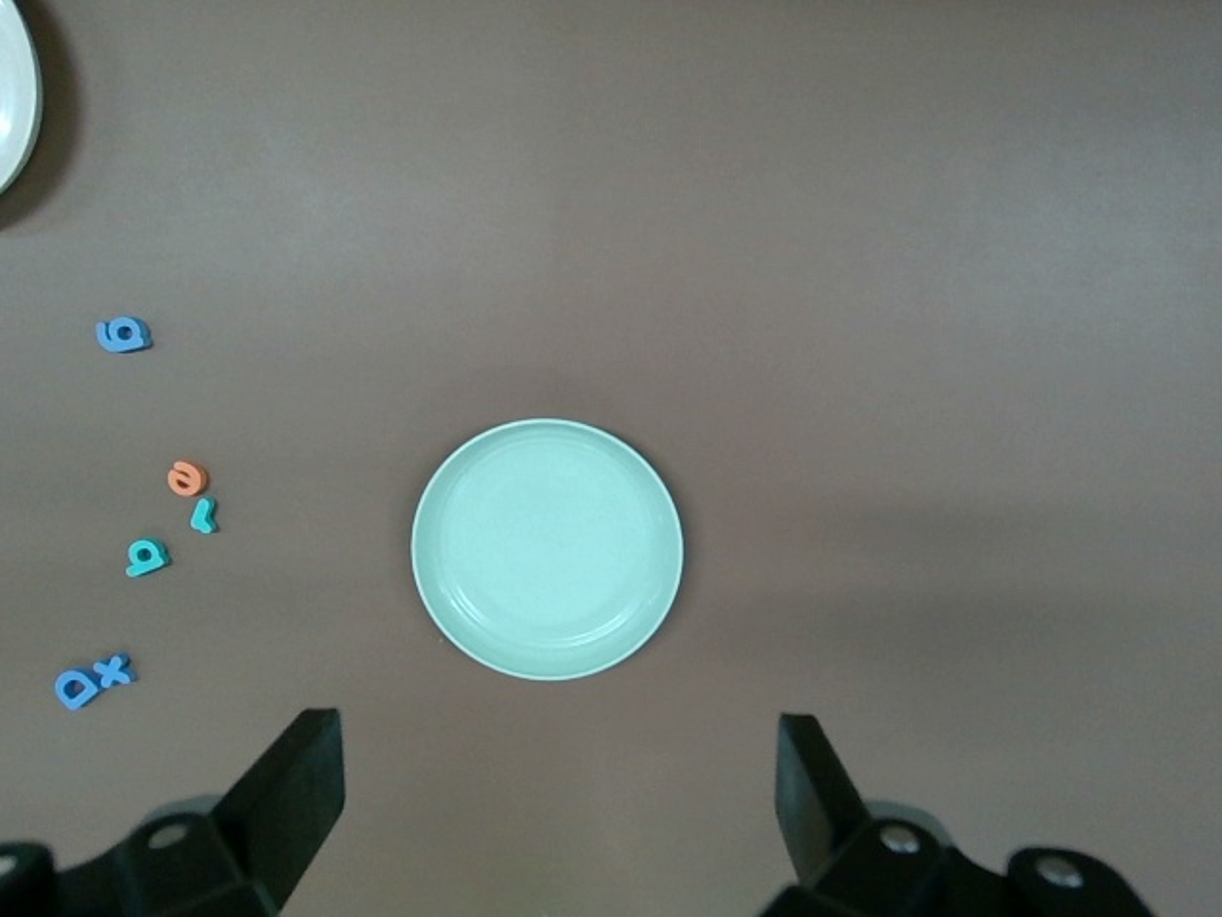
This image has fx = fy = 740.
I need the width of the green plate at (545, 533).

Roughly 19.8 centimeters

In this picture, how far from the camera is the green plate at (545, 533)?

Roughly 55.7 centimeters

